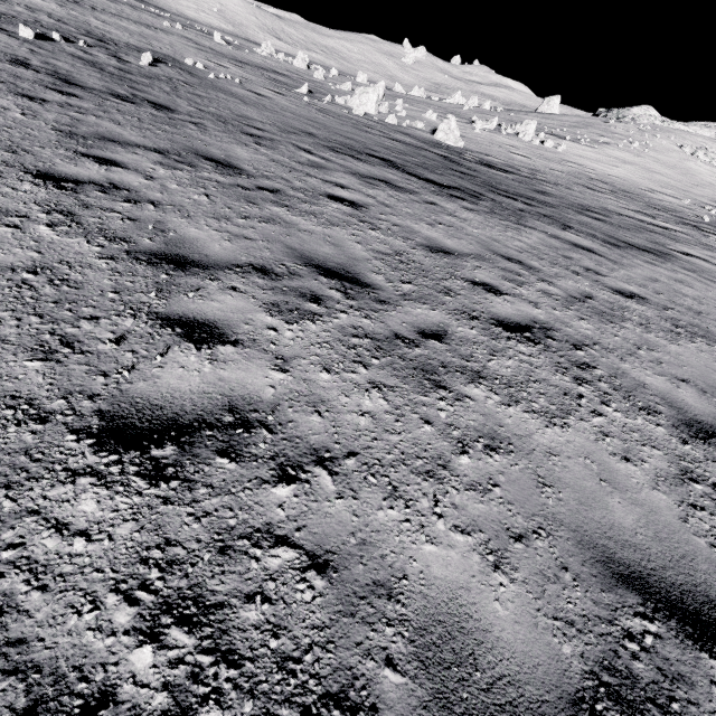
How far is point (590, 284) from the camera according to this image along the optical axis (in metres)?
6.90

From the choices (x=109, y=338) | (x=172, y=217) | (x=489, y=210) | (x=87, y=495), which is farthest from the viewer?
(x=489, y=210)

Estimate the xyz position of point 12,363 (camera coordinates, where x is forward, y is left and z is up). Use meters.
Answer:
(2.21, 2.13, -0.03)

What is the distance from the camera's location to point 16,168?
13.8 feet

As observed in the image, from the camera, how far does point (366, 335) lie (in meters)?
3.50

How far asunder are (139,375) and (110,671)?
159 cm

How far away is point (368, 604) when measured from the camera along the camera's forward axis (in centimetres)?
172

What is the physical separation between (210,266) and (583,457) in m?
3.88

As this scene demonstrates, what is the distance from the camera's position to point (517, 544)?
218cm

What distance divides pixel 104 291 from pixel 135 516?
205 cm

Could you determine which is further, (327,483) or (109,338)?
(109,338)

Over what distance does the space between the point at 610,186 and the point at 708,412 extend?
25.9 metres

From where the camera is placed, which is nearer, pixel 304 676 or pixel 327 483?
pixel 304 676

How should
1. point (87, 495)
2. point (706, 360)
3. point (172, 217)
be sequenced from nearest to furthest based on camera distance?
point (87, 495), point (172, 217), point (706, 360)

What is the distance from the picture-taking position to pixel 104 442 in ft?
6.50

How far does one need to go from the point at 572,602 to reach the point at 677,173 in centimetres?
5007

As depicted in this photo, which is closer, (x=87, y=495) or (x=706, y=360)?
(x=87, y=495)

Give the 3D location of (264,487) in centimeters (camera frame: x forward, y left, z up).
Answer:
(203, 53, -73)

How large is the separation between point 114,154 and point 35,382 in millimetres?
4876

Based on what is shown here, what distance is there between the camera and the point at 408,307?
4.18m

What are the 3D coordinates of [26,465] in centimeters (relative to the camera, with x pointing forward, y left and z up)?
(178, 165, -54)

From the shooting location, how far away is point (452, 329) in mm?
4051

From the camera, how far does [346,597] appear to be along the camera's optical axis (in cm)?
172
